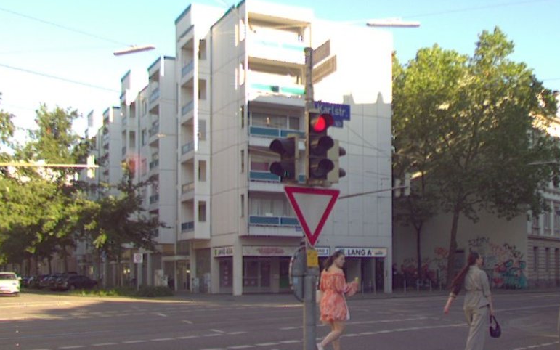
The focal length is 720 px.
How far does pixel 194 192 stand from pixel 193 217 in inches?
65.9

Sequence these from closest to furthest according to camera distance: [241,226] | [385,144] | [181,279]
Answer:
[241,226] → [385,144] → [181,279]

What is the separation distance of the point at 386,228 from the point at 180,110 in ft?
56.1

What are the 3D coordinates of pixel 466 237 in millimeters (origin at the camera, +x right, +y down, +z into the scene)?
(16449, 5396, 63392)

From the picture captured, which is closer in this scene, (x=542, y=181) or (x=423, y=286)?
(x=542, y=181)

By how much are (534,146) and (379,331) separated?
49.5m

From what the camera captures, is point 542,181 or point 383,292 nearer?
point 542,181

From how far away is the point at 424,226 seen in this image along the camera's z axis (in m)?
66.3

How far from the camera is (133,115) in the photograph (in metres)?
72.2

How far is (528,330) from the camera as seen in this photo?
18.8 meters

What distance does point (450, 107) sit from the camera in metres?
60.5

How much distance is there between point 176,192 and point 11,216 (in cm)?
1267

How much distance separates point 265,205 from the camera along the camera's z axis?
47.8m

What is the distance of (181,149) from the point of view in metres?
53.5

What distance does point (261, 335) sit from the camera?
15.8 m

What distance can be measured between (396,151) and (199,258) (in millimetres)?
20133

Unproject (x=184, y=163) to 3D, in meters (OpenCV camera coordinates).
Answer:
(-6.74, -0.78, 52.05)

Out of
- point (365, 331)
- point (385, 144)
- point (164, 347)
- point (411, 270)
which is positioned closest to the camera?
point (164, 347)

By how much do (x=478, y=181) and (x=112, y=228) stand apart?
88.6ft

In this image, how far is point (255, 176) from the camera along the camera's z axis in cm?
4583

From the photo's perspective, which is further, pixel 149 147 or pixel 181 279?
pixel 149 147

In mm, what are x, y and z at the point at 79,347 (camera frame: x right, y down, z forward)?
(-3737, 3124, 13316)

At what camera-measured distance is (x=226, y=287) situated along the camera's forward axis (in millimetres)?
50138
